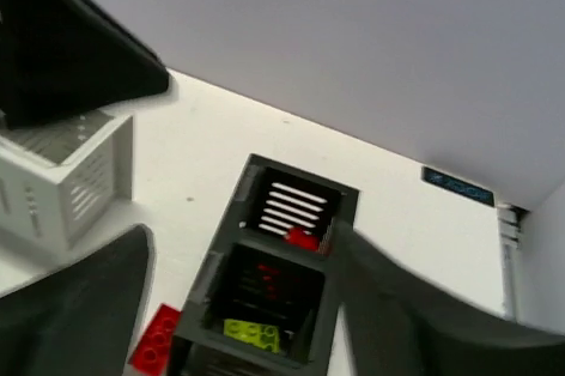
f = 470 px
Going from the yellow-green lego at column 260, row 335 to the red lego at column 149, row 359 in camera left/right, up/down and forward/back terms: 95mm to the left, 18mm down and 11mm back.
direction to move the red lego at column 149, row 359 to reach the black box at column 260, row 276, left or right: right
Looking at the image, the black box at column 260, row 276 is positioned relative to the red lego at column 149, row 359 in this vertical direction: up.
